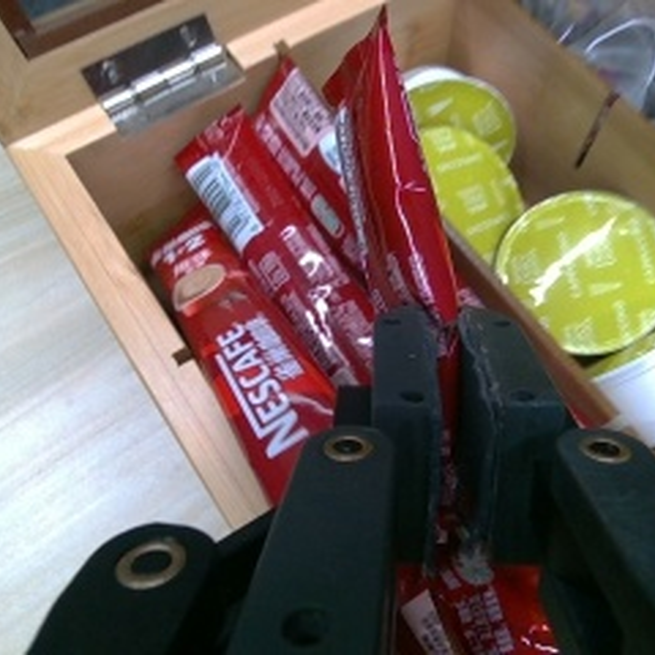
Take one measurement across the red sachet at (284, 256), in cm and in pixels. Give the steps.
True span ≈ 1.9 cm
Edge pixels: (258, 274), (317, 235)
Span in pixels = √((317 - 258)² + (274 - 235)²) = 71 px
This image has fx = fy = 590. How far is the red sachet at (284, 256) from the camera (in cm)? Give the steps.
Distance = focal length · true span / span in pixels = 590 · 1.9 / 71 = 15.8 cm
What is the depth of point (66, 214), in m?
0.148
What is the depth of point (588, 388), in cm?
13.0
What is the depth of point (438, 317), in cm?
11.1
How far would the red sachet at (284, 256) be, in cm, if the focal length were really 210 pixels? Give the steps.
Distance = focal length · true span / span in pixels = 210 · 1.9 / 71 = 5.6 cm
